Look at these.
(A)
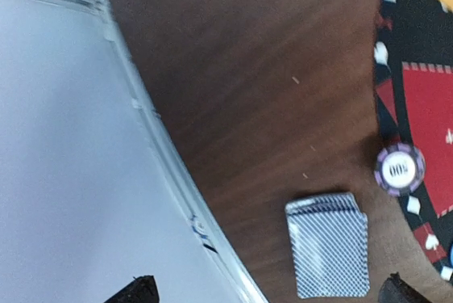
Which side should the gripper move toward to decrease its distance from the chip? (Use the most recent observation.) Right.
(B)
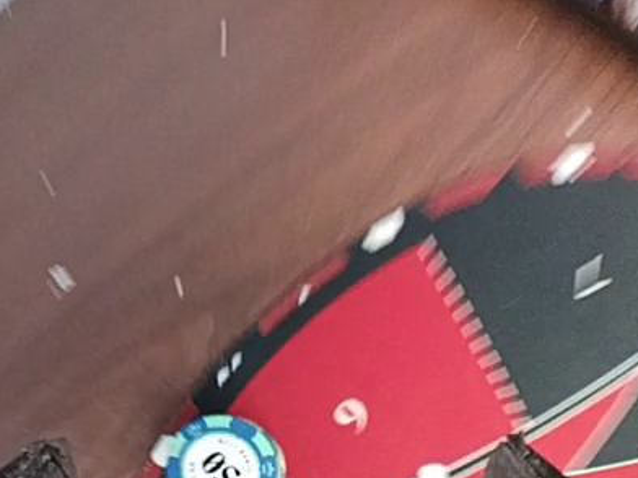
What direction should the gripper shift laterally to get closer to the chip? Left.
